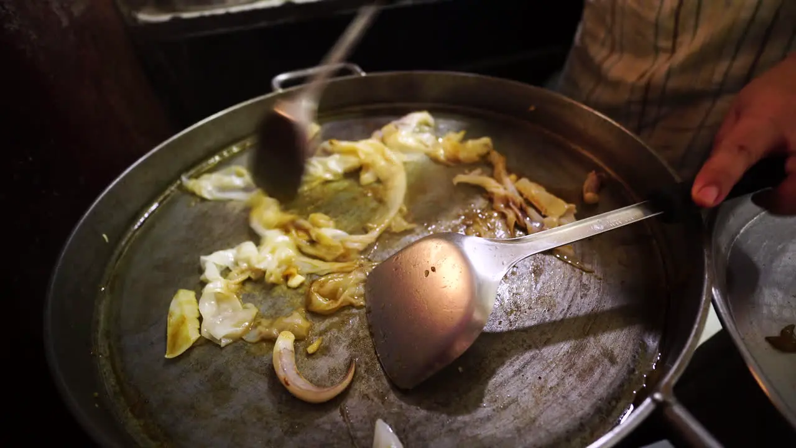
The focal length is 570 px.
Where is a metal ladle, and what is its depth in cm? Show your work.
Pixel: (472, 272)
Edge pixels: (371, 329), (778, 157)
Size in pixels = sqrt((778 - 371)**2 + (329 - 157)**2) = 442 px
Real size ~ 32.5 cm
Depth = focal length * real size / size in pixels = 570 * 32.5 / 442 = 41.9 cm
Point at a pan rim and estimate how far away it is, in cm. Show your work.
Pixel: (602, 438)
Edge pixels: (53, 271), (708, 261)
Size in pixels = sqrt((708 - 53)**2 + (271 - 261)**2) = 655 px
Real size ~ 41.7 cm
Depth = focal length * real size / size in pixels = 570 * 41.7 / 655 = 36.3 cm
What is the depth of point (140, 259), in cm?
49.1
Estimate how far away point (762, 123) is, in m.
0.41
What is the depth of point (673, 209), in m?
0.43
